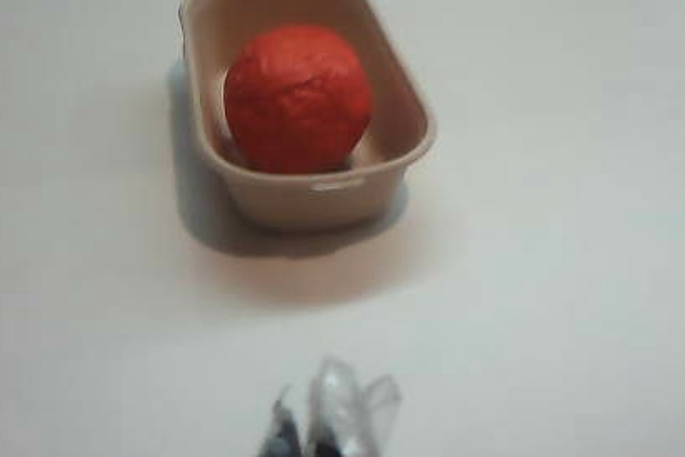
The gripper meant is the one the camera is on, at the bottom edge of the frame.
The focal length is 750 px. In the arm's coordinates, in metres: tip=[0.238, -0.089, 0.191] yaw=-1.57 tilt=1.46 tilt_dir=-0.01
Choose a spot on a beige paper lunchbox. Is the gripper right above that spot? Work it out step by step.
Beige paper lunchbox: pixel (222, 17)
Where the gripper would land: below the picture
Gap right in the picture ≈ -0.082 m
Gap up in the picture ≈ 0.363 m
Picture right, in the arm's axes = (cos(yaw), sin(yaw)) = (cos(-1.57), sin(-1.57)) = (0.001, -1.000)
Picture up, in the arm's axes = (-sin(yaw), cos(yaw)) = (1.000, 0.001)
Move = gap right × picture right + gap up × picture up = -0.082 × (0.001, -1.000) + 0.363 × (1.000, 0.001) = (0.363, 0.082) m
Target = tip + move = (0.238, -0.089) + (0.363, 0.082) = (0.601, -0.007) m
Distance to move = √(0.363² + 0.082²) = 0.372 m
Lined up (within 0.02 m)? 0.372 ≥ 0.02, so no
